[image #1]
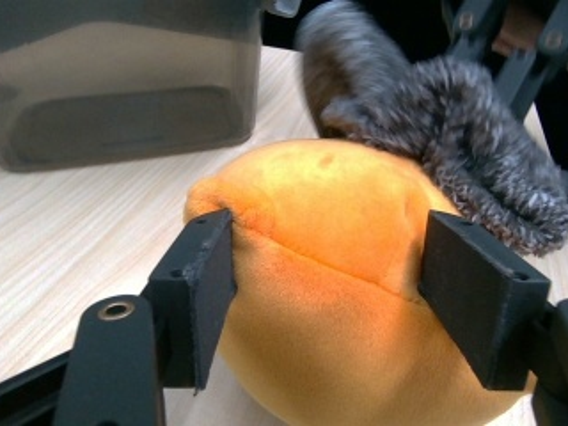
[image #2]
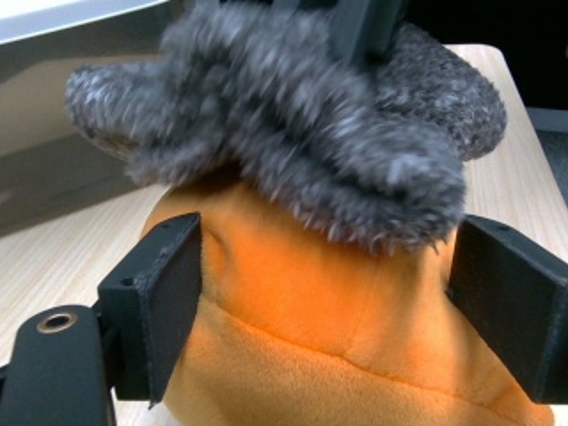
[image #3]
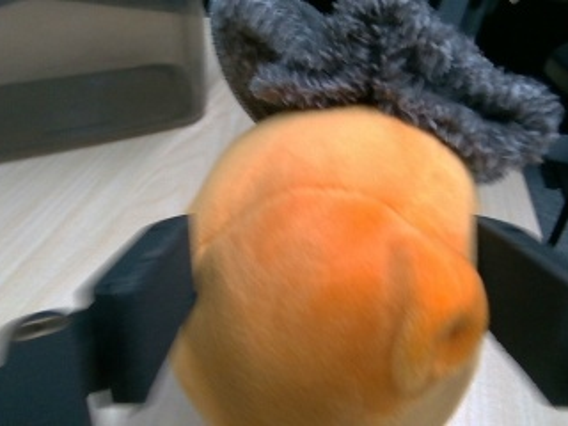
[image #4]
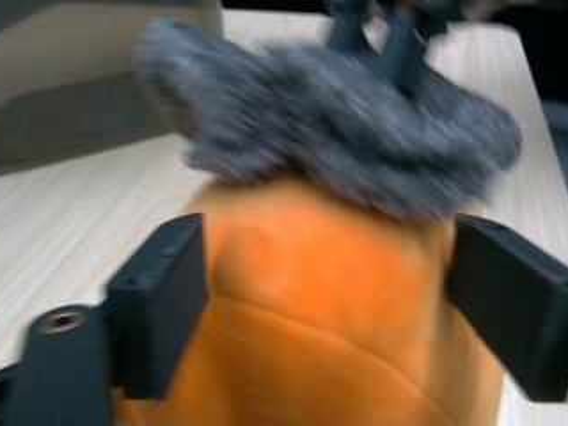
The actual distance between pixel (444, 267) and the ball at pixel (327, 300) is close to 3.1 cm.
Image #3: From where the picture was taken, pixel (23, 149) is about 27.3 cm away.
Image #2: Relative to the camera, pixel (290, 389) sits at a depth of 8.4 cm.
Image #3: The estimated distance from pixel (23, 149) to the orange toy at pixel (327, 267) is 28.0 cm.
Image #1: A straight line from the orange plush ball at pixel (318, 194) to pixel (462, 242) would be 3.6 cm long.
